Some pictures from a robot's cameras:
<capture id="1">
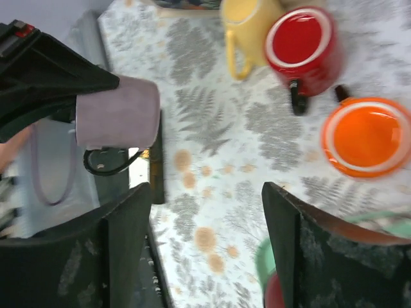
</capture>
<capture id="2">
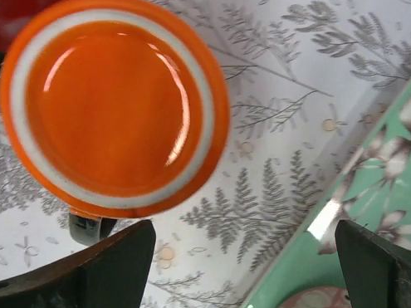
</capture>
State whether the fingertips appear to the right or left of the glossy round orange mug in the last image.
right
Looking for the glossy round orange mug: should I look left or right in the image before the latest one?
right
